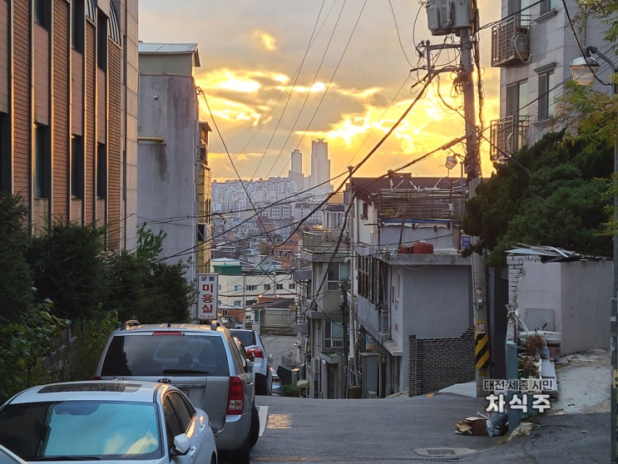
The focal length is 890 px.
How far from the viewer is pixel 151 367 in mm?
10125

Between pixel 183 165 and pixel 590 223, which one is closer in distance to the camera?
pixel 590 223

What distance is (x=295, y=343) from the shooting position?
7506 centimetres

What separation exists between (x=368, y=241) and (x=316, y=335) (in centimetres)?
1452

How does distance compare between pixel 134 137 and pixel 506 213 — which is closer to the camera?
pixel 506 213

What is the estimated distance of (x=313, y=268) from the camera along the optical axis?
5272 centimetres

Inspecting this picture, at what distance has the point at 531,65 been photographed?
2652cm

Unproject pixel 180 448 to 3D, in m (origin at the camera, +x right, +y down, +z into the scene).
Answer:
(-0.98, 1.66, 6.81)

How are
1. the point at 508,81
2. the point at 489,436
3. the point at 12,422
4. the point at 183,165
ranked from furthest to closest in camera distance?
the point at 183,165, the point at 508,81, the point at 489,436, the point at 12,422

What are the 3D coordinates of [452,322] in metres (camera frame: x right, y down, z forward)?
(4.92, 3.08, 30.33)

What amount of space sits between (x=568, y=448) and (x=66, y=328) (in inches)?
273

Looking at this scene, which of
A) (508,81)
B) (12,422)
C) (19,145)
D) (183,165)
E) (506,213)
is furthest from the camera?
(183,165)

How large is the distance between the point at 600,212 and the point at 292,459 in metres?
8.48

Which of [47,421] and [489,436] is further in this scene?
[489,436]

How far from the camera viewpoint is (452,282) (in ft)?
98.9

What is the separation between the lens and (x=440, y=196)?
3547cm

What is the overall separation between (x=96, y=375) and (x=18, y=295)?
4.02 ft

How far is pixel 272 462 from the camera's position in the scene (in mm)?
11727

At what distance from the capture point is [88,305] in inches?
584

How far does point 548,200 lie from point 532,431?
673 cm

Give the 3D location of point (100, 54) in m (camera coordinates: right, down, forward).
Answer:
(-5.69, -4.84, 24.17)

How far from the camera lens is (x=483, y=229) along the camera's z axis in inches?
805

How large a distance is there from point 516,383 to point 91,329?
6.69 m
